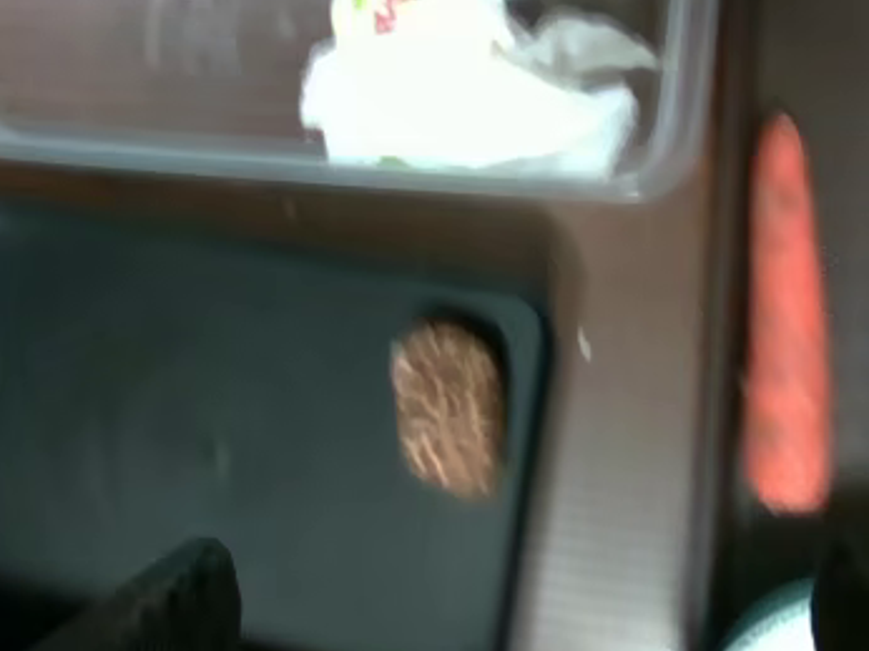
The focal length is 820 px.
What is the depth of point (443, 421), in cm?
29.1
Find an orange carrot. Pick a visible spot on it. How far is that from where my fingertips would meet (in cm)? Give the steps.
Where the fingertips would meet: pixel (515, 576), depth ≈ 9.5 cm
Orange carrot: pixel (787, 365), depth ≈ 27.4 cm
Ahead = object depth - fingertip depth = 27.4 - 9.5 = 17.9 cm
Right of the fingertips ≈ 9.0 cm
Down from the fingertips ≈ -0.7 cm
Straight-line distance = √(ahead² + right² + down²) = √(17.9² + 9.0² + (-0.7)²) = 20.0 cm
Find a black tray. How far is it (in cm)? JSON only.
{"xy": [119, 375], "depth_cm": 33.4}
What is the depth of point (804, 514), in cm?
29.6
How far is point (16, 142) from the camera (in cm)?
33.9
